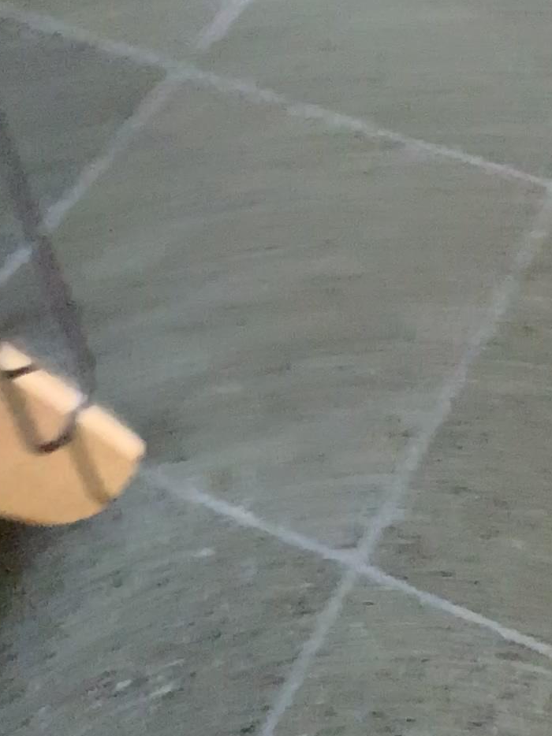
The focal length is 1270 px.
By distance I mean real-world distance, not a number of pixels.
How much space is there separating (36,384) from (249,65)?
69 cm

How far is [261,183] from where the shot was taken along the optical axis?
75.9 inches

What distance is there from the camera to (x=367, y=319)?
1.75 metres

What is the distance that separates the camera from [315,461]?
5.33ft

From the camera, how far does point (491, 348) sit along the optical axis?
5.58 ft

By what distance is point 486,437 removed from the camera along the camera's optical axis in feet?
5.31

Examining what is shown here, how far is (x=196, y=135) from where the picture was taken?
2001 mm

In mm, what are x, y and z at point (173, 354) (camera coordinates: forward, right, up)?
(1747, -140, 19)

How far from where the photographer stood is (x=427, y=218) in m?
1.85

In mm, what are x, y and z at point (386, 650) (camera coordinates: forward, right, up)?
(1468, 127, -324)

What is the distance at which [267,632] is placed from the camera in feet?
4.91

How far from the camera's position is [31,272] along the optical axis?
1864 mm

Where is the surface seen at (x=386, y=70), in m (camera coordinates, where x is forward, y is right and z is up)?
(2.04, 0.18, 0.49)
